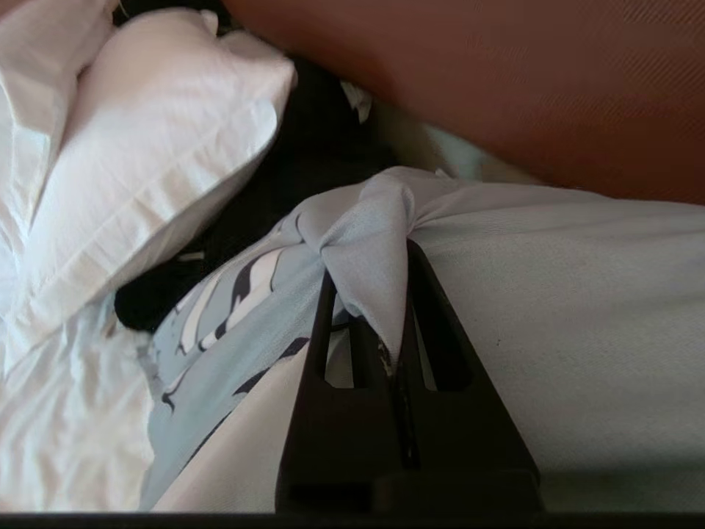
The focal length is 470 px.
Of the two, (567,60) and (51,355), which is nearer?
(567,60)

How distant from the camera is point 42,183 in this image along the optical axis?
1.895ft

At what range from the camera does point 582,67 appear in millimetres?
288

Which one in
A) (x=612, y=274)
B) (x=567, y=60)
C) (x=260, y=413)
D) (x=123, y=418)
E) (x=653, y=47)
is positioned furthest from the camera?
(x=123, y=418)

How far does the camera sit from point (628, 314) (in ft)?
0.457

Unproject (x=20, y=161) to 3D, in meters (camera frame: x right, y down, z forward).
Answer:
(-0.408, -0.126, 0.569)

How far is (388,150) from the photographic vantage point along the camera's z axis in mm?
644

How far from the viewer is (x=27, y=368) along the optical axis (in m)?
0.647

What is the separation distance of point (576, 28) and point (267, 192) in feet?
1.319

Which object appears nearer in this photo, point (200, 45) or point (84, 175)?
point (84, 175)

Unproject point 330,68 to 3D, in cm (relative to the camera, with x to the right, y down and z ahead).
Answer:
(-3.4, -29.3, 70.9)

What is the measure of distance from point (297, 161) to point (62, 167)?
285 millimetres

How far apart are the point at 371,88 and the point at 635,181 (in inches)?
15.11

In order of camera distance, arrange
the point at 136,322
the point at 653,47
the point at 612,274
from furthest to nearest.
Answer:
1. the point at 136,322
2. the point at 653,47
3. the point at 612,274

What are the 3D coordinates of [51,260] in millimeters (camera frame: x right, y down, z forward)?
(-354, -5, 545)

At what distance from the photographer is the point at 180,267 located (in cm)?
59.9

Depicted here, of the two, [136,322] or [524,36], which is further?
[136,322]

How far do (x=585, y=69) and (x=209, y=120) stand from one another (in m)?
0.377

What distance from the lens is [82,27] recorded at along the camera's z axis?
75.1cm

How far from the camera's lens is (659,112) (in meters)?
0.260

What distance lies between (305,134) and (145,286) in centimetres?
29.4

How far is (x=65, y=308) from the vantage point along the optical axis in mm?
540

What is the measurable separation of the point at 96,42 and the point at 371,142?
495 millimetres
